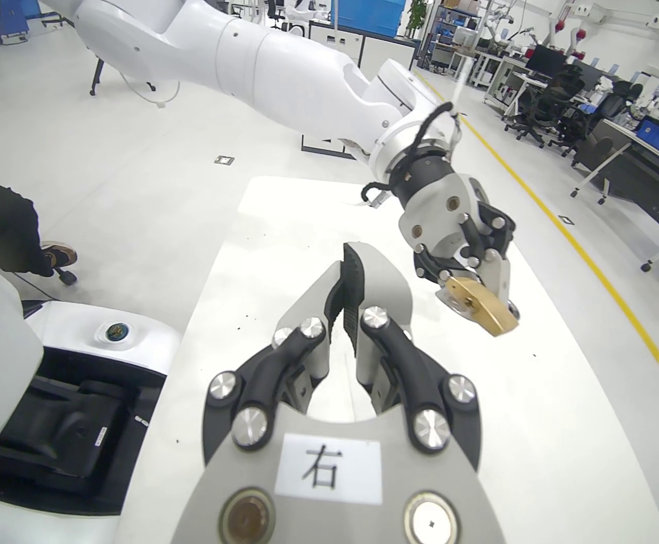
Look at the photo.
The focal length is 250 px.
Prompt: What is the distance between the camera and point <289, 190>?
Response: It's roughly 575 millimeters from the lens.

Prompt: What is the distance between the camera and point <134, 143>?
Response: It's roughly 2068 millimeters from the lens.

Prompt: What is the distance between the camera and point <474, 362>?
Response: It's roughly 330 millimeters from the lens.

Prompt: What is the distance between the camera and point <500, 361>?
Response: It's roughly 333 millimeters from the lens.

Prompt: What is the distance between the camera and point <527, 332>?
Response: It's roughly 371 millimeters from the lens.

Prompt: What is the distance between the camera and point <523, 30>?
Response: It's roughly 4307 millimeters from the lens.

